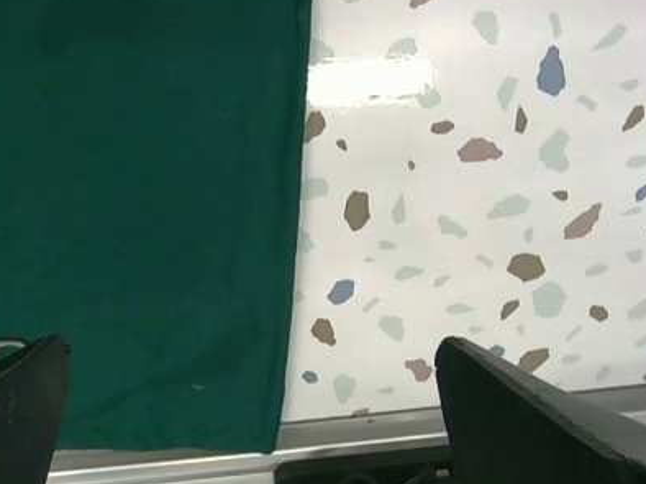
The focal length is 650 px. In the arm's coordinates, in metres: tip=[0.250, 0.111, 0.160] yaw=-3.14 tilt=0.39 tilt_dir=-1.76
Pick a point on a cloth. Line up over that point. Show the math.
Cloth: pixel (100, 31)
Where the gripper would land: (227, 152)
Error right in the picture ≈ -0.049 m
Error up in the picture ≈ 0.051 m
Picture right, in the arm's axes = (cos(yaw), sin(yaw)) = (cos(-3.14), sin(-3.14)) = (-1.000, -0.002)
Picture up, in the arm's axes = (-sin(yaw), cos(yaw)) = (0.002, -1.000)
Move = error right × picture right + error up × picture up = -0.049 × (-1.000, -0.002) + 0.051 × (0.002, -1.000) = (0.049, -0.051) m
Target = tip + move = (0.250, 0.111) + (0.049, -0.051) = (0.299, 0.060) m
Length of the move = √(0.049² + (-0.051)²) = 0.071 m
Lined up before moving (within 0.02 m)? 0.071 ≥ 0.02, so no
